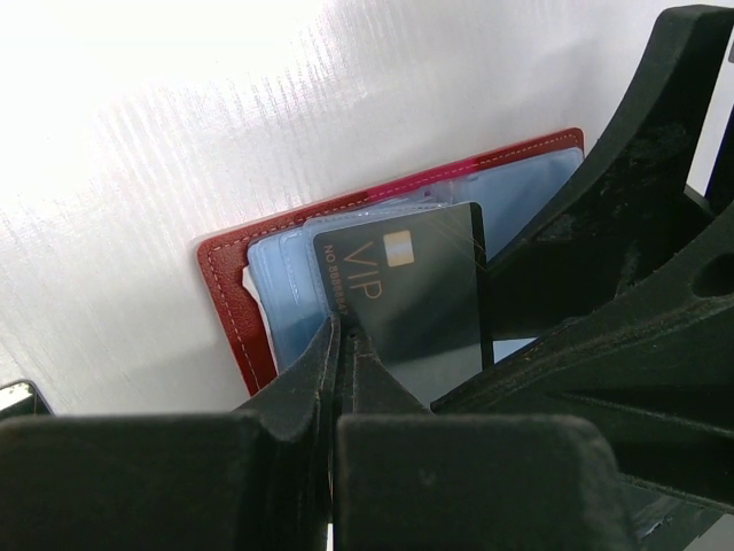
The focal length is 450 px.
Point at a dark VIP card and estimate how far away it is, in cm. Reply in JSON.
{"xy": [404, 276], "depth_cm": 14.6}
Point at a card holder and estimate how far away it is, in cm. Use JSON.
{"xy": [220, 253], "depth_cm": 13.6}
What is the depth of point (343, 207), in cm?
14.9
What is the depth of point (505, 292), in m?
0.15
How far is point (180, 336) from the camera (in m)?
0.14
